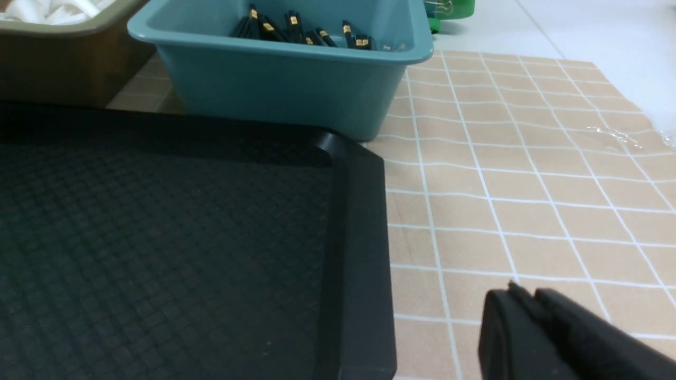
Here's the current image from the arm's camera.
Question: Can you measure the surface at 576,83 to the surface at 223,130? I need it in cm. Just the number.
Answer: 43.0

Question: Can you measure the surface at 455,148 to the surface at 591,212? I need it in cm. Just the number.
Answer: 12.6

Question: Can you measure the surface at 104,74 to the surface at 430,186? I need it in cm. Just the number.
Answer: 30.1

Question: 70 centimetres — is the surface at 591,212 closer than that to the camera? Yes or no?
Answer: yes

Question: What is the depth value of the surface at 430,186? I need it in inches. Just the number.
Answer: 15.6

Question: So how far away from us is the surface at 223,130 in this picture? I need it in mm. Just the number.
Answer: 408

